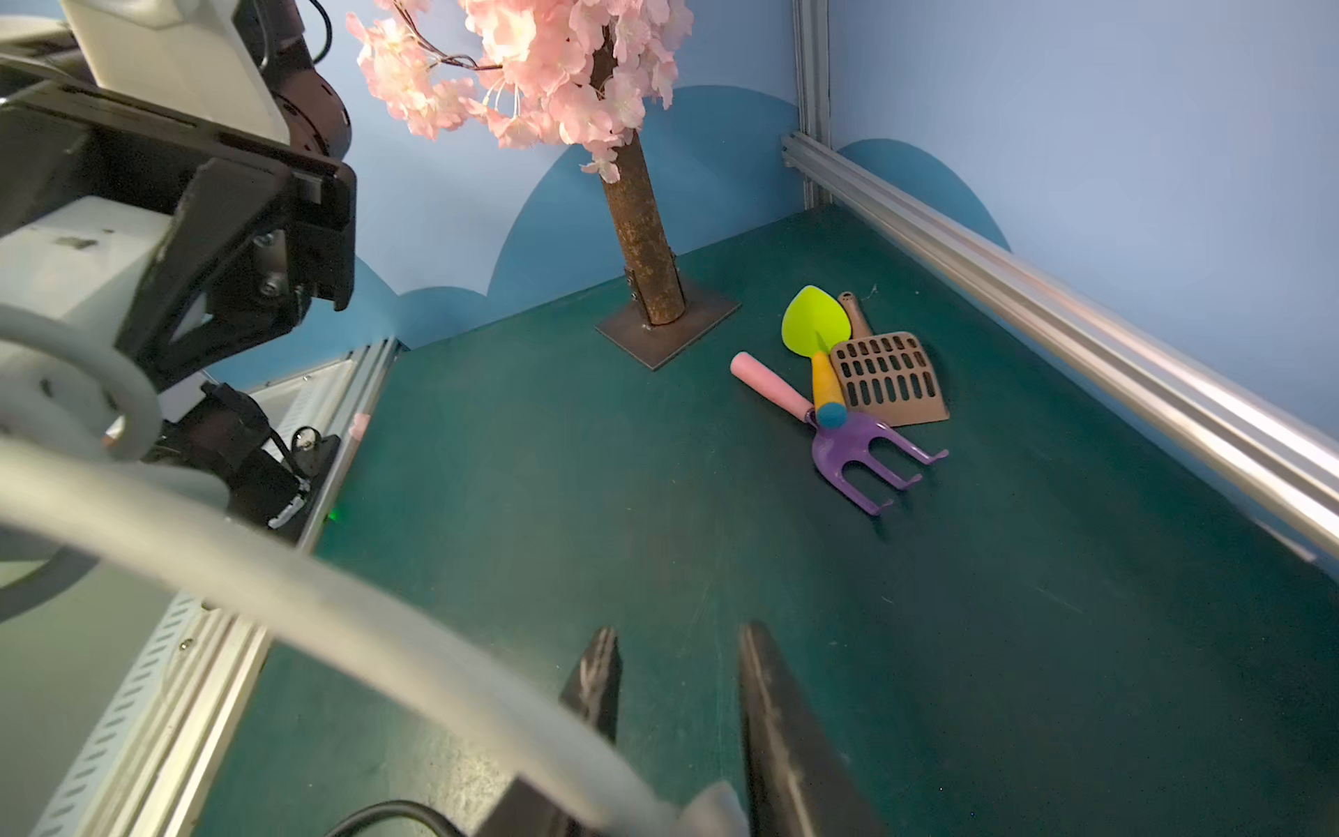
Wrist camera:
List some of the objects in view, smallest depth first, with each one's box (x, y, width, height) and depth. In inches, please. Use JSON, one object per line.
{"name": "pink artificial blossom tree", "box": [347, 0, 346, 325], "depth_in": 15.2}
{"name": "purple toy rake", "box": [731, 352, 217, 164], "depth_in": 15.8}
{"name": "brown slotted scoop", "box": [830, 292, 119, 135], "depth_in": 16.9}

